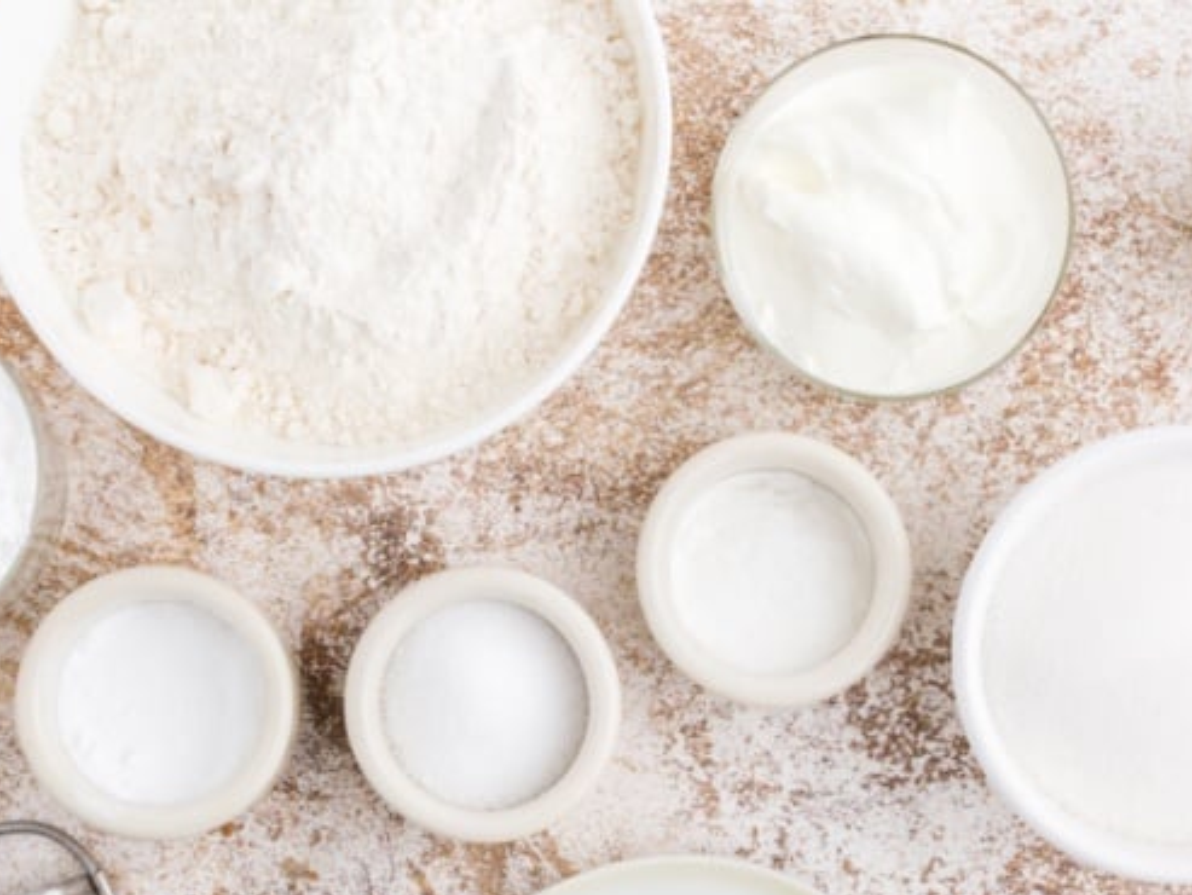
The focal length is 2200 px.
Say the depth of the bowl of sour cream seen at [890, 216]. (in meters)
0.481 meters
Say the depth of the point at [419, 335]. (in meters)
0.472 meters
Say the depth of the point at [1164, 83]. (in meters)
0.528 meters
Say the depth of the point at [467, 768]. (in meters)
0.497 meters
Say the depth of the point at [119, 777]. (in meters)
0.499 meters
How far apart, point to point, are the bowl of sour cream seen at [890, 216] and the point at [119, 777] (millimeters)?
213 millimeters
